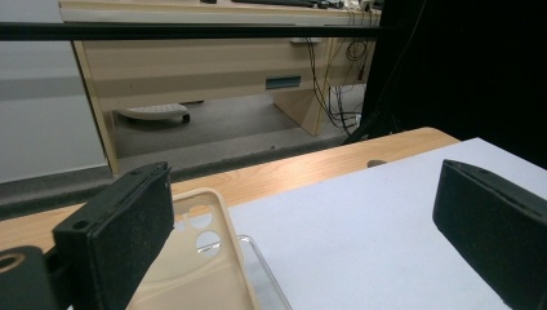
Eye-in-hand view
Point x=191, y=113 lies at roughly 2.00 metres from the camera.
Measured from the camera, point x=149, y=138 is 1.67 metres away.
The straight-line distance between point x=352, y=13 and point x=149, y=138 is 1.36 metres.
